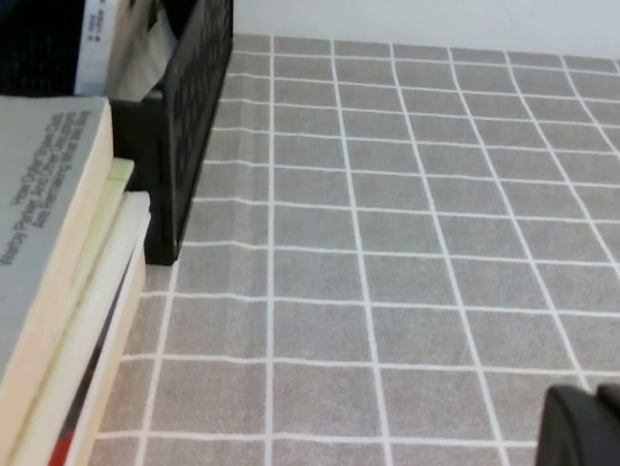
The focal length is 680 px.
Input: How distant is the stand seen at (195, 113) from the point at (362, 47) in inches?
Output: The stand seen at (195, 113) lies at a distance from the point at (362, 47) of about 9.1 in.
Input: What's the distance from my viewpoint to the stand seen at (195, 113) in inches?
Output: As far as I can tell, the stand seen at (195, 113) is 14.4 in from the camera.
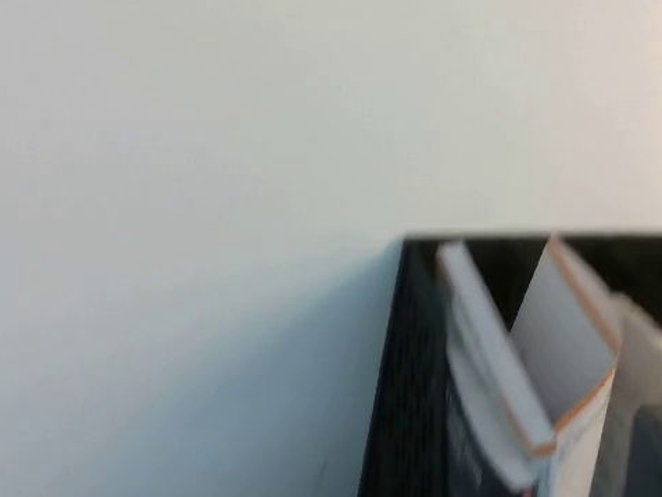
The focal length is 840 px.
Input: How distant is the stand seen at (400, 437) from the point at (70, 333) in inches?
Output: The stand seen at (400, 437) lies at a distance from the point at (70, 333) of about 9.4 in.
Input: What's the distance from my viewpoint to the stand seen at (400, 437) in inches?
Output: As far as I can tell, the stand seen at (400, 437) is 23.7 in from the camera.
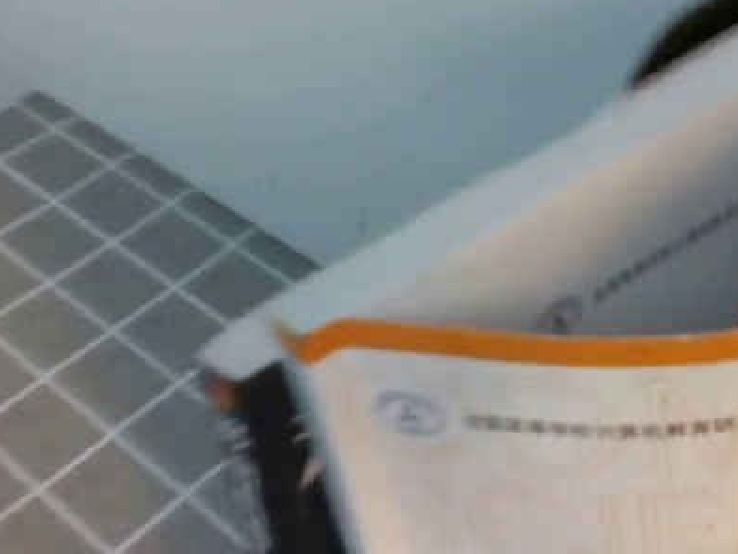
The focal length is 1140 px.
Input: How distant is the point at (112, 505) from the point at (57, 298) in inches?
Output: The point at (112, 505) lies at a distance from the point at (57, 298) of about 4.8 in.
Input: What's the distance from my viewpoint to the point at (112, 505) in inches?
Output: As far as I can tell, the point at (112, 505) is 19.0 in from the camera.
